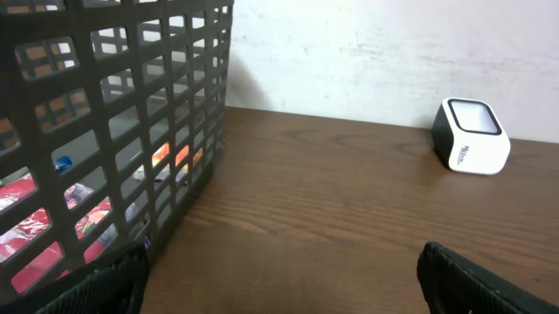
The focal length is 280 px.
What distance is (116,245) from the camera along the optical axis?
0.655 ft

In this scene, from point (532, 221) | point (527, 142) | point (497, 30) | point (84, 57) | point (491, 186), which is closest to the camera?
point (84, 57)

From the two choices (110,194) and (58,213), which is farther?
(110,194)

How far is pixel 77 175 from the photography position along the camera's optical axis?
0.476 feet

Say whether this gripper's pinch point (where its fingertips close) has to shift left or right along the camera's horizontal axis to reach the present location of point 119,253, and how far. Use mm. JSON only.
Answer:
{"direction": "left", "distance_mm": 46}

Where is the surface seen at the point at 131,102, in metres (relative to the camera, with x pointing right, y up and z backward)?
(-0.093, 0.034, -0.175)

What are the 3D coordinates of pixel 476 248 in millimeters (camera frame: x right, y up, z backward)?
(225, -104, -324)

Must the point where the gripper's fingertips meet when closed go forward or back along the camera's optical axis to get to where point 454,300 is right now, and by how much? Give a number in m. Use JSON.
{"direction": "back", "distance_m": 0.017}

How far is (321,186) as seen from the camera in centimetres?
40.6

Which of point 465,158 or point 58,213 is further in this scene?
point 465,158

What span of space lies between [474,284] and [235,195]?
1.071ft

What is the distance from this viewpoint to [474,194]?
0.412 m

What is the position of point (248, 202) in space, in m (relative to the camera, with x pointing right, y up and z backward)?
(-0.042, -0.058, -0.365)

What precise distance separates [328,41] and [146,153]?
0.428 metres

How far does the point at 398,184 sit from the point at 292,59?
0.308 meters

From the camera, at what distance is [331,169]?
0.442 meters

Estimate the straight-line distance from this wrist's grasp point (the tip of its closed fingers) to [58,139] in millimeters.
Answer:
115

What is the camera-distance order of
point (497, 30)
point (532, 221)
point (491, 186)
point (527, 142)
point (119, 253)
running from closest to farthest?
point (119, 253) < point (532, 221) < point (491, 186) < point (497, 30) < point (527, 142)

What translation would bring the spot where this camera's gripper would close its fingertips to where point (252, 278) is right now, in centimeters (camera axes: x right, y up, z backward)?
(-2.7, -8.3, -17.9)

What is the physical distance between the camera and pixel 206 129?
33.8 cm

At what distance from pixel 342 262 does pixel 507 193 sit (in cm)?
30.7

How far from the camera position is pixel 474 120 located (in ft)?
1.519

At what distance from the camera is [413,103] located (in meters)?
0.574

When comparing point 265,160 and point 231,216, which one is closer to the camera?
point 231,216

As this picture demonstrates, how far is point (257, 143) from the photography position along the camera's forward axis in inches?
19.58

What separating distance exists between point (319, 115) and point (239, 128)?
17.9cm

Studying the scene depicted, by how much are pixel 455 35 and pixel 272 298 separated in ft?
1.741
